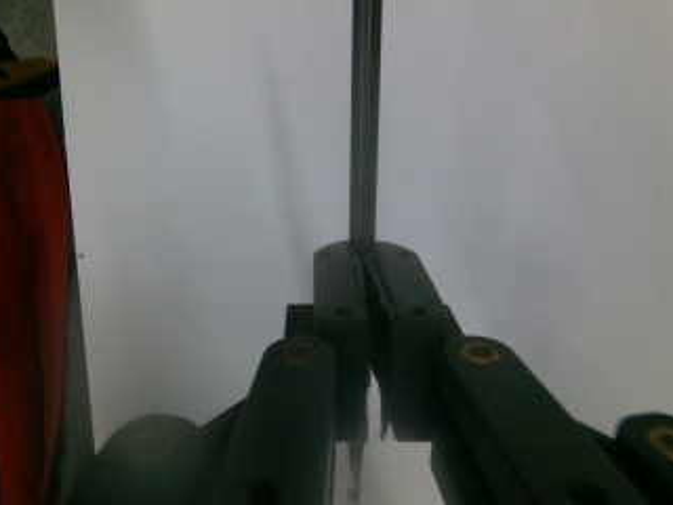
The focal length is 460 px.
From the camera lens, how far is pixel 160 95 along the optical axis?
20.4 cm

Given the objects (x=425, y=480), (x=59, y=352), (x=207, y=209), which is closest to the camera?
(x=425, y=480)

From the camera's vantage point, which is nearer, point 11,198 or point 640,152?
point 640,152

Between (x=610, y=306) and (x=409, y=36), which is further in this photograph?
(x=409, y=36)

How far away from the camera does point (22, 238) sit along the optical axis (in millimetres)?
241

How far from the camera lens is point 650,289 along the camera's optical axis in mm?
178

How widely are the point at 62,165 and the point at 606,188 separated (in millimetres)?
283

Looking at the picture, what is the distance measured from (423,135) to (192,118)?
0.333 ft

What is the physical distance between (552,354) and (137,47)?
0.731 feet

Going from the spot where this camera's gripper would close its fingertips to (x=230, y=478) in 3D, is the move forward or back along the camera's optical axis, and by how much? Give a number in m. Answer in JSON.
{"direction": "back", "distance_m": 0.065}

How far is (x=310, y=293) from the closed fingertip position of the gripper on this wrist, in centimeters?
7.4

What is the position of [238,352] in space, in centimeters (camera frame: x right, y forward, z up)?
(-3.9, 18.1, -4.0)

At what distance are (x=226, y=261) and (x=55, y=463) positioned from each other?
0.494 feet

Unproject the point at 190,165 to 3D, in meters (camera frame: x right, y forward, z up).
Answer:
(-0.064, 0.196, 0.038)

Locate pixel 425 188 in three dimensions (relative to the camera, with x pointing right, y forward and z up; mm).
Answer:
(37, 190, 26)

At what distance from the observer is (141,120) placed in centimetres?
20.2

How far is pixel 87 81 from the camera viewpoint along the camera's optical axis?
207 millimetres

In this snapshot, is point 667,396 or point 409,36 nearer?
point 667,396

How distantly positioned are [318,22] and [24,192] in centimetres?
18.9

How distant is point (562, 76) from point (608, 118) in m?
0.026

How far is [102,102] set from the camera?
0.670 feet

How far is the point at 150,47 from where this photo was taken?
0.685 feet

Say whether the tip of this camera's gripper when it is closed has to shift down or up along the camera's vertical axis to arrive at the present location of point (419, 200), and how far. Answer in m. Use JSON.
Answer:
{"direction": "up", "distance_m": 0.027}

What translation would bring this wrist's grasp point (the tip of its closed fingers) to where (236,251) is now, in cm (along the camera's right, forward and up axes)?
(-4.6, 7.6, 0.7)

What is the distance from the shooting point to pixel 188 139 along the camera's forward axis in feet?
0.652

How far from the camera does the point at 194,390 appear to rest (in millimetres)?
178

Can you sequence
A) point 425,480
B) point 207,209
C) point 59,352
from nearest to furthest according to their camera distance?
point 425,480 < point 207,209 < point 59,352
